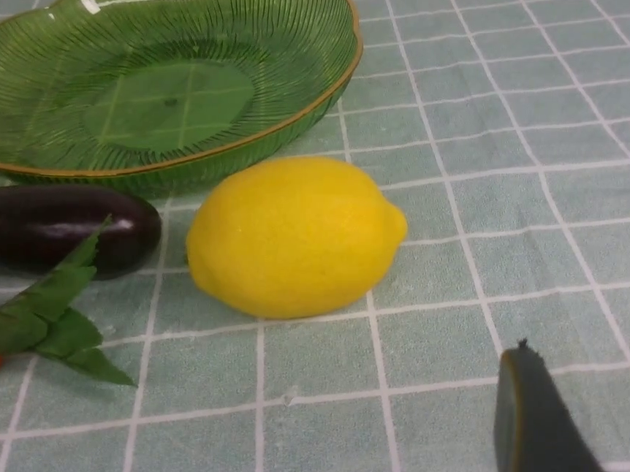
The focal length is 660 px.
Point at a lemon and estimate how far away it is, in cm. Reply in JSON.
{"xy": [294, 237], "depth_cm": 24.9}
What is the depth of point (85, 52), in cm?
46.0
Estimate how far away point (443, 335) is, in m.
0.273
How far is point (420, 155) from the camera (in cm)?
36.6
